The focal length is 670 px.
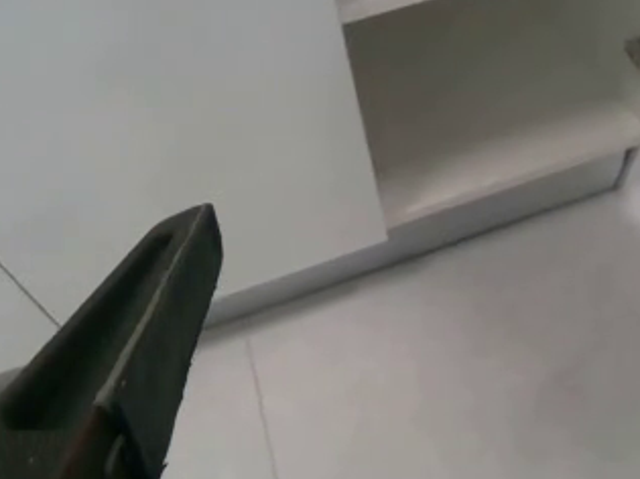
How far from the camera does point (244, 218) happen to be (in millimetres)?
722

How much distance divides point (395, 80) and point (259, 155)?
37.3 centimetres

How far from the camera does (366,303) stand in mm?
874

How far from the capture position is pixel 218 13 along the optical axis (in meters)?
0.560

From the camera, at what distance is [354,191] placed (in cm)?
73.3

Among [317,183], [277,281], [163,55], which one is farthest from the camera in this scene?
[277,281]

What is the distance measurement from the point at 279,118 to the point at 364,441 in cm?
36.9

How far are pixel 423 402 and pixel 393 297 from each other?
0.158m

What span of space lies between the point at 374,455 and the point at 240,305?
0.269 m

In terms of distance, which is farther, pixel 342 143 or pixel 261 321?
pixel 261 321

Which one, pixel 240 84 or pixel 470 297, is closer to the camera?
pixel 240 84

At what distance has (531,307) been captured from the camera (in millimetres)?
813

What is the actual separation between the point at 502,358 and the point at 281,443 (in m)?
0.277

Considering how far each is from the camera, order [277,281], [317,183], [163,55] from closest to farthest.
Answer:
[163,55], [317,183], [277,281]

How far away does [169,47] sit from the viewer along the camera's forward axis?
1.875 feet

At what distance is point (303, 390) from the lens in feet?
2.660

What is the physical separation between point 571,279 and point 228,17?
0.530m

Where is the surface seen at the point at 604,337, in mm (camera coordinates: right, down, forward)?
(342, 119, 761)

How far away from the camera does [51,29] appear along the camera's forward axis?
54.1 cm

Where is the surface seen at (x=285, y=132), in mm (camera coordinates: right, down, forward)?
(-30, -102, 658)

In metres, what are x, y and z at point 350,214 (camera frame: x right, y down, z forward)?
(0.037, -0.027, 0.755)

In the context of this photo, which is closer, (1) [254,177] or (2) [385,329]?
(1) [254,177]

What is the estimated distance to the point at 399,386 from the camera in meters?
0.785
